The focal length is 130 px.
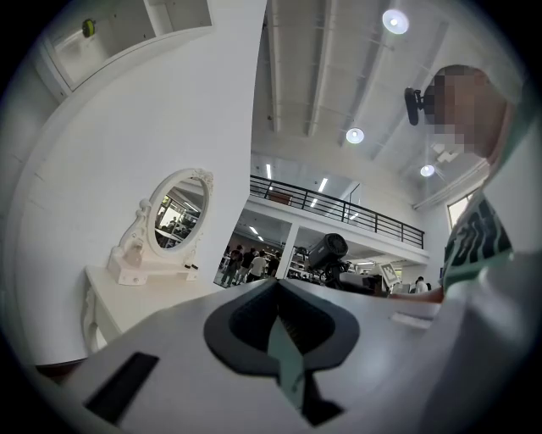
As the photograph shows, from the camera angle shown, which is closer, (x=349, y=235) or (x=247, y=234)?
(x=349, y=235)

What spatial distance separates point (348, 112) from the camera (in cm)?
328.6

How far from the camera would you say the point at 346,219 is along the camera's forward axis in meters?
3.829

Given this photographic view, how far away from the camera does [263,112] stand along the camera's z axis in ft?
13.577

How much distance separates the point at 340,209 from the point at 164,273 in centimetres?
447.6

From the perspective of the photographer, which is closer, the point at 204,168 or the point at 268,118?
the point at 204,168

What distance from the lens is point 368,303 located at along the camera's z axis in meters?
0.058

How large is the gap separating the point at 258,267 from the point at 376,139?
6321mm

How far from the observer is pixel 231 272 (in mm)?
4313

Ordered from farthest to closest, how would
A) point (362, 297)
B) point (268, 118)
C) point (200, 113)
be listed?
point (268, 118), point (200, 113), point (362, 297)

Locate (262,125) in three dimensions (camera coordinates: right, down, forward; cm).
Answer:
(-37.7, -374.9, 460.1)

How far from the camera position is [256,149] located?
536.7 cm

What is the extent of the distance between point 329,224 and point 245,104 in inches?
137.72

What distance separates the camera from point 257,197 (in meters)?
3.937

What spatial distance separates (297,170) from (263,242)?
348.4 centimetres

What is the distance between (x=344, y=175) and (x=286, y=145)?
2655 millimetres

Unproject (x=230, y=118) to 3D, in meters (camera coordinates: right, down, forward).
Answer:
(-0.382, -0.913, 0.979)

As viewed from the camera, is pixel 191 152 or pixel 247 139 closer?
pixel 191 152

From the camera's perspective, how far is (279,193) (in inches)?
164.58

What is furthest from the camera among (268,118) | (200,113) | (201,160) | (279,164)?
(279,164)

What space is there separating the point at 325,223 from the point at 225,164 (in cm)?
327.2

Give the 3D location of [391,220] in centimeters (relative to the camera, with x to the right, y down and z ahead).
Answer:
(431.4, 14.0, 362.3)

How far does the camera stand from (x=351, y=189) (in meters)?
5.093
